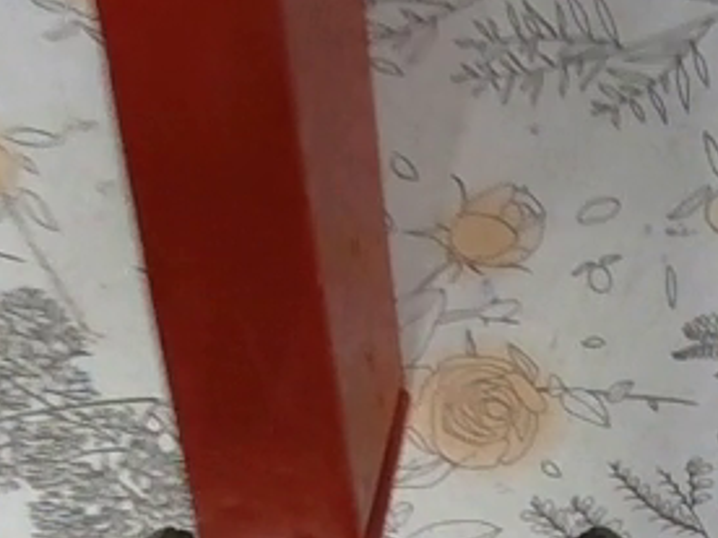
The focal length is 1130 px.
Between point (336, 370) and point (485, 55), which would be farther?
point (485, 55)

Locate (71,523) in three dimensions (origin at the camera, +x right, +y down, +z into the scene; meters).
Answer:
(-0.066, 0.059, 0.255)

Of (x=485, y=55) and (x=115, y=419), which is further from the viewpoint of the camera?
(x=115, y=419)

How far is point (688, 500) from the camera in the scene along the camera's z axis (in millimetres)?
240

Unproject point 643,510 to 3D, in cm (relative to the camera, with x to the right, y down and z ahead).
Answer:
(6.3, 5.3, 24.1)

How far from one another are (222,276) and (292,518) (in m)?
0.035

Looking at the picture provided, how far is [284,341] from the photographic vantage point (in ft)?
0.491

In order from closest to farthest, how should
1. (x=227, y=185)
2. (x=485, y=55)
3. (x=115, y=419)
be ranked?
1. (x=227, y=185)
2. (x=485, y=55)
3. (x=115, y=419)

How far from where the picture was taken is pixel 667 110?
0.222m

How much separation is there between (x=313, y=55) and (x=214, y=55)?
2.0 cm

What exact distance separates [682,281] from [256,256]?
11.4 centimetres

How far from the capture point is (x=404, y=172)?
0.753ft

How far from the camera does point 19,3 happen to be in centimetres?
23.0

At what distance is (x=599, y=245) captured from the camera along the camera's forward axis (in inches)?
9.02

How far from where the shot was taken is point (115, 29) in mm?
143

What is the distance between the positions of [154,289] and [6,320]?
10.8 centimetres

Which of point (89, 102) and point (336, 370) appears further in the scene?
point (89, 102)

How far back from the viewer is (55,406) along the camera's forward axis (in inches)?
9.80

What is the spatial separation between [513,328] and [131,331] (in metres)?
0.081

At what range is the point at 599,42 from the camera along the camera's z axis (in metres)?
0.220

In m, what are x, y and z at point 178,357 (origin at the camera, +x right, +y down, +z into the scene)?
(-0.024, 0.012, 0.151)

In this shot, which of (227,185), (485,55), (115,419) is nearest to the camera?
(227,185)

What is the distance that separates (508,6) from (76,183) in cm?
9.3
